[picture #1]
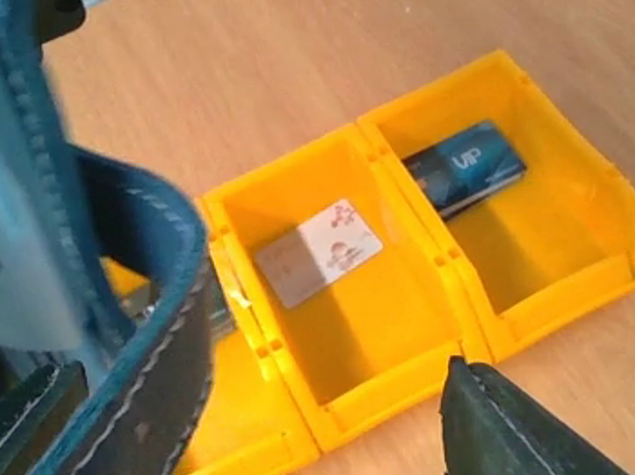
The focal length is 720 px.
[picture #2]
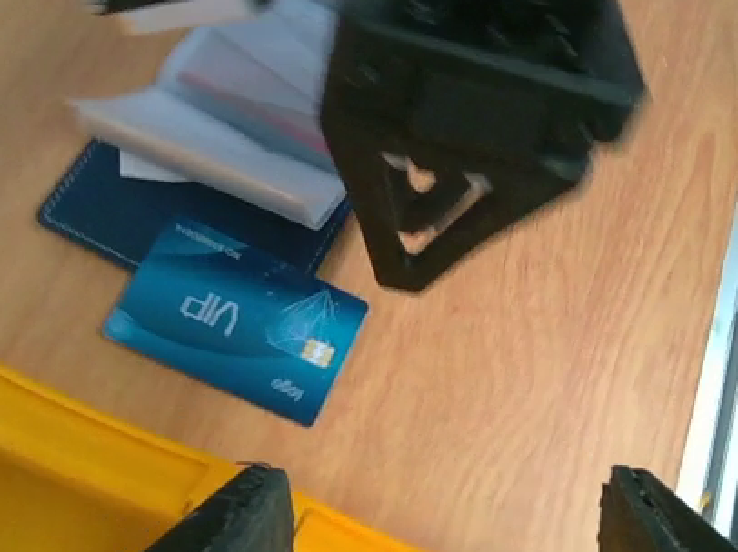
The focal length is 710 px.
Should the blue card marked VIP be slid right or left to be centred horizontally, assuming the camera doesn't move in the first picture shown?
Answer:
Left.
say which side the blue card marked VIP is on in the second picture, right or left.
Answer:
Left.
